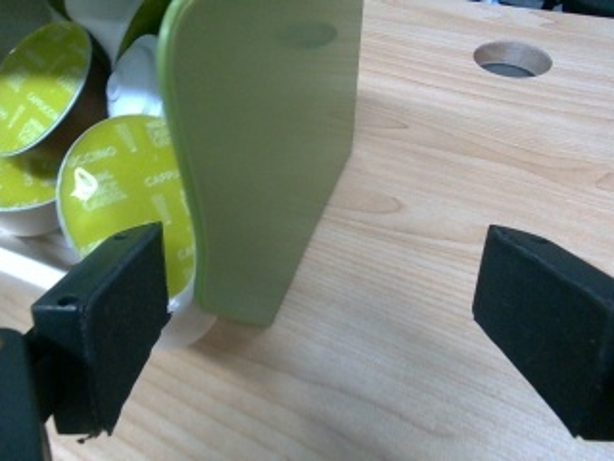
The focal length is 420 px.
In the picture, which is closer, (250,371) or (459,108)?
(250,371)

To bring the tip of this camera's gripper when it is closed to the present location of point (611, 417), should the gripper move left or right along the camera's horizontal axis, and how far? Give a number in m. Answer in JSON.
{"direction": "right", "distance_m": 0.048}

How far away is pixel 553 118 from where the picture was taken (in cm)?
25.2

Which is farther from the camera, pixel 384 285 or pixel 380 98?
pixel 380 98

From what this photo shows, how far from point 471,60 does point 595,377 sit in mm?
276

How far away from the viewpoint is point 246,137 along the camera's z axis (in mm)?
114

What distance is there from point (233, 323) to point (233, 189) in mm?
76

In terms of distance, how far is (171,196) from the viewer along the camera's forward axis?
10.6 centimetres

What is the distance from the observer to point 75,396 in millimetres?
61

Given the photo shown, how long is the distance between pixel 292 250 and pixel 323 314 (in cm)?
2.9

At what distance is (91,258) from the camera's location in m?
0.073

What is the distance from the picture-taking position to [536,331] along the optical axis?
8.2 cm

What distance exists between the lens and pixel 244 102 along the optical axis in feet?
0.351

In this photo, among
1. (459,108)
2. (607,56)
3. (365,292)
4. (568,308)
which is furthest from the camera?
(607,56)

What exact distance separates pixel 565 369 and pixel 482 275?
0.028m

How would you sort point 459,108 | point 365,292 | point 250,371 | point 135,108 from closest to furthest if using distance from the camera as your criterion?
point 135,108
point 250,371
point 365,292
point 459,108

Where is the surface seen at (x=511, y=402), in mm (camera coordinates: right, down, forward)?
(71, 60, 150)

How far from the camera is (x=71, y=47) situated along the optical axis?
5.64 inches

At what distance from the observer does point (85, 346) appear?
0.194 ft

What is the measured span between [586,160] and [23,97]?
0.264m

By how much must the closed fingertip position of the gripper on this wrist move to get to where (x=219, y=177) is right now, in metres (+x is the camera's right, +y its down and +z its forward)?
(-0.023, -0.019, -0.011)

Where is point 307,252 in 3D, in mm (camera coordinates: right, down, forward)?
(0, 10, 193)

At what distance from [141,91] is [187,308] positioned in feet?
0.260

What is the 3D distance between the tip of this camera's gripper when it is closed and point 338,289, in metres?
0.071

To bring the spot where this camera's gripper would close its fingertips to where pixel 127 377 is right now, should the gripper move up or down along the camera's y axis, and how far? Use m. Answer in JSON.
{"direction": "down", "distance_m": 0.019}

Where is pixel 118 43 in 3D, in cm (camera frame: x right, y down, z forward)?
(-6.6, -6.5, 14.0)

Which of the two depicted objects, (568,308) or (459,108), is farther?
(459,108)
